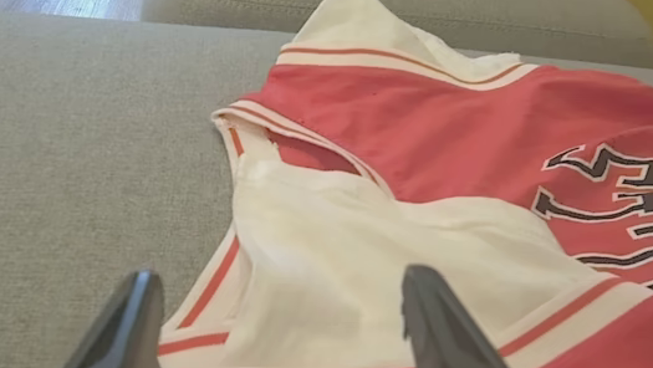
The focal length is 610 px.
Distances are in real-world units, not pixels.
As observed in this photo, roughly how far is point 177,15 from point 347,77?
331mm

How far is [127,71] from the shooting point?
1.110 ft

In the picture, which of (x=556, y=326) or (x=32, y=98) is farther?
(x=32, y=98)

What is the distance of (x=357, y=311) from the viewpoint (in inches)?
7.84

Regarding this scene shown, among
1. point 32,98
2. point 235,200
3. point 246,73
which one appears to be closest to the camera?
point 235,200

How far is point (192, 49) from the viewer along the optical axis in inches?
14.79

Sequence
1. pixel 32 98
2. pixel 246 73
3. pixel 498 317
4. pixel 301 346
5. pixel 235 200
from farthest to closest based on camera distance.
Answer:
1. pixel 246 73
2. pixel 32 98
3. pixel 235 200
4. pixel 498 317
5. pixel 301 346

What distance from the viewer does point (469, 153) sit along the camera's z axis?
0.294 m

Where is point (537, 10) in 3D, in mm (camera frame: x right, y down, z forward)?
(217, -179, 663)

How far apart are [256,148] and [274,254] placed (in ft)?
0.265

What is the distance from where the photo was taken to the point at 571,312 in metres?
0.206

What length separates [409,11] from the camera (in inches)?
24.31

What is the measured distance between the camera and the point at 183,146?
0.279 meters

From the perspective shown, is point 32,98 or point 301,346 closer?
point 301,346

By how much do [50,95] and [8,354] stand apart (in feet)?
0.538

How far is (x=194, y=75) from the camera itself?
0.343m

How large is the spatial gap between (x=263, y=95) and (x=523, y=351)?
0.187 metres

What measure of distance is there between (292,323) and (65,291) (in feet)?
0.261

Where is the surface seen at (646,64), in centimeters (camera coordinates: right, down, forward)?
(35.0, -13.1, 70.5)

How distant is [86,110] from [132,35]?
110 millimetres

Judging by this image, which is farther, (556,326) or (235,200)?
(235,200)

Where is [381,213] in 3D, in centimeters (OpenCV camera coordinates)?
(2.1, 1.2, 24.4)

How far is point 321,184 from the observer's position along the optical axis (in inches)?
10.01
